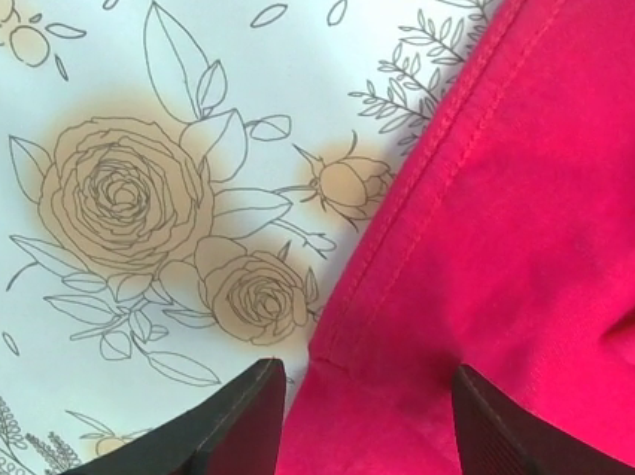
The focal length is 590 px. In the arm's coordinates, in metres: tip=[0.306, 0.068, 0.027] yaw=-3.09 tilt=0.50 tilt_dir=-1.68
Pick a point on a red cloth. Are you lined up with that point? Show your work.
Red cloth: at (619, 167)
Going straight down, the gripper lands at: (360, 358)
Offset right in the picture: about 0.063 m
Offset up in the picture: about 0.051 m
Picture right, in the arm's axes = (cos(yaw), sin(yaw)) = (cos(-3.09), sin(-3.09)) = (-0.999, -0.052)
Picture up, in the arm's axes = (-sin(yaw), cos(yaw)) = (0.052, -0.999)
Move = offset right * picture right + offset up * picture up = 0.063 * (-0.999, -0.052) + 0.051 * (0.052, -0.999) = (-0.060, -0.054) m
Goal = tip + move = (0.306, 0.068) + (-0.060, -0.054) = (0.246, 0.014) m
Distance to move = sqrt((-0.060)^2 + (-0.054)^2) = 0.081 m
Lined up (within 0.02 m)? 0.081 >= 0.02, so no
